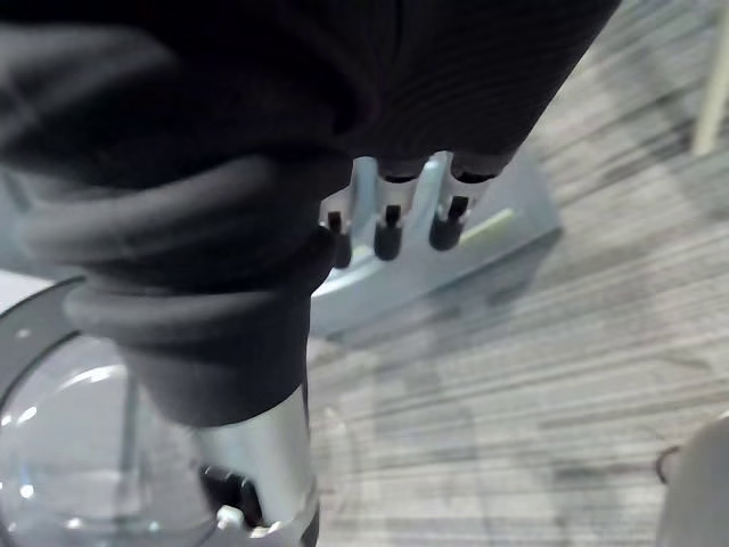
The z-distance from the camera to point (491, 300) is 68.2 centimetres.
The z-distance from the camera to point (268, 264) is 6.4 centimetres.
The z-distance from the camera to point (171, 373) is 7.2 centimetres.
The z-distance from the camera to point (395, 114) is 6.6 centimetres.
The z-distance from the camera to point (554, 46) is 5.6 centimetres.
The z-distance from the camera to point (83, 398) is 39.6 centimetres.
